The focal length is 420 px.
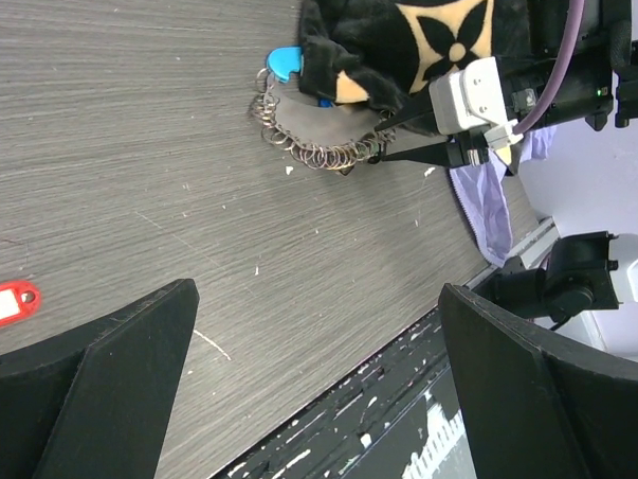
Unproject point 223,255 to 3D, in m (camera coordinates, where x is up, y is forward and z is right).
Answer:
(-0.013, 0.322, -0.074)

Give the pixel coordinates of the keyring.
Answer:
[311,151]

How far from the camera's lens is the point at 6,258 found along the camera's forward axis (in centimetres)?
23.4

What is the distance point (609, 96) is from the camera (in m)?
0.318

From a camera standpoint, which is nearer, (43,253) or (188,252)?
(43,253)

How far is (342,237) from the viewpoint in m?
0.409

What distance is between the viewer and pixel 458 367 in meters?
0.127

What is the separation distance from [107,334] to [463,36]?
0.482m

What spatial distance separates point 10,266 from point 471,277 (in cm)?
48.6

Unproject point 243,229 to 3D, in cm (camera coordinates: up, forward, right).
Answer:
(0.8, 33.9, -6.1)

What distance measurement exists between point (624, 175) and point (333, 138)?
22.03 inches

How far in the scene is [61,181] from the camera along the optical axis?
263 millimetres

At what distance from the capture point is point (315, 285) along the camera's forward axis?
371 millimetres

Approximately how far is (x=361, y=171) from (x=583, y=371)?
0.398 metres

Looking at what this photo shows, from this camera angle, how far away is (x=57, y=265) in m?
0.249

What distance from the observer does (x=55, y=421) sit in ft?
0.234

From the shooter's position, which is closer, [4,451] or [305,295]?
[4,451]

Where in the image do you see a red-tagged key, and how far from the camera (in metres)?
(7,304), 0.225 metres
